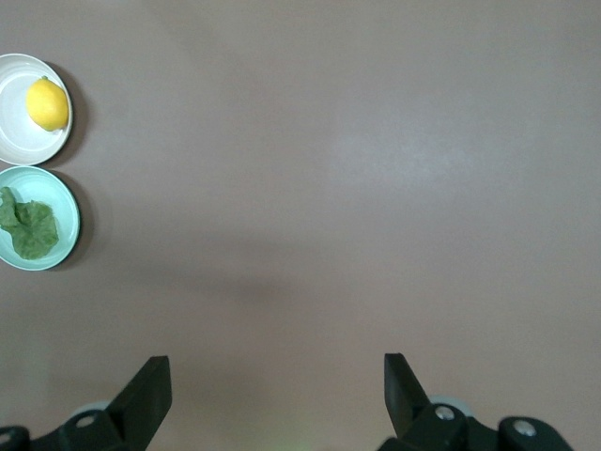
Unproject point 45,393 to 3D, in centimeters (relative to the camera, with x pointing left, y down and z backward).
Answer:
(52.5, 33.9, -73.4)

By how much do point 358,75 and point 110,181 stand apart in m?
0.490

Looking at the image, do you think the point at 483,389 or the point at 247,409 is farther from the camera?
the point at 247,409

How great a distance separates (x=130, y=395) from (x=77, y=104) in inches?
28.10

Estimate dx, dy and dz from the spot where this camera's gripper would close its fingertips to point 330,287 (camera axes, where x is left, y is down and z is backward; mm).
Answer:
(-60, 48, -492)

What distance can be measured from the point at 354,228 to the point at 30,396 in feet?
2.428

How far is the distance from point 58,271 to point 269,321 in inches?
16.80

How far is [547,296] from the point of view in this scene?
623 mm

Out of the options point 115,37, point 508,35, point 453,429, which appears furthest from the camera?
point 115,37

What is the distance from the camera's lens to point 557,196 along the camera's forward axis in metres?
0.606

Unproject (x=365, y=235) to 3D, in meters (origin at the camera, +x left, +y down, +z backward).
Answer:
(-0.111, 0.015, -0.641)

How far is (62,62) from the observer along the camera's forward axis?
25.97 inches

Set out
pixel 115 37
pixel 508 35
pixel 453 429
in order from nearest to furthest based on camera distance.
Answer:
pixel 453 429, pixel 508 35, pixel 115 37

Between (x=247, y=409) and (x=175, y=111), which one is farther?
(x=247, y=409)

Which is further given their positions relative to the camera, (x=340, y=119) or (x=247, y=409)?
(x=247, y=409)

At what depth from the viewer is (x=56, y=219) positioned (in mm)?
684

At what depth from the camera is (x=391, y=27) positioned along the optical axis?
1.978ft

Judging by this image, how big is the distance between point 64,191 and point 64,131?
110mm

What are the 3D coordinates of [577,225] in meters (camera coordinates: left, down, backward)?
(-0.463, -0.003, -0.608)

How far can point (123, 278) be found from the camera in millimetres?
692

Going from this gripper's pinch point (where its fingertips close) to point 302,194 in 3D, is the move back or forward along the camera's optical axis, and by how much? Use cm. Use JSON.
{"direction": "forward", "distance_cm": 48.1}

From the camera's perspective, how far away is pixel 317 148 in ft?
2.082

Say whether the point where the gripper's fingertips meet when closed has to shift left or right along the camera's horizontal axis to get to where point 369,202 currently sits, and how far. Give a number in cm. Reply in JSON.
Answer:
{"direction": "right", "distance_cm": 12.7}

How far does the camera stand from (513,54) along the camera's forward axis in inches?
23.22

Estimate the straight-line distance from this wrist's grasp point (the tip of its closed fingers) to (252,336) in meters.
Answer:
0.541

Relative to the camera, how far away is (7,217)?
67.5cm

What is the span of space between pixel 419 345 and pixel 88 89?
0.761 m
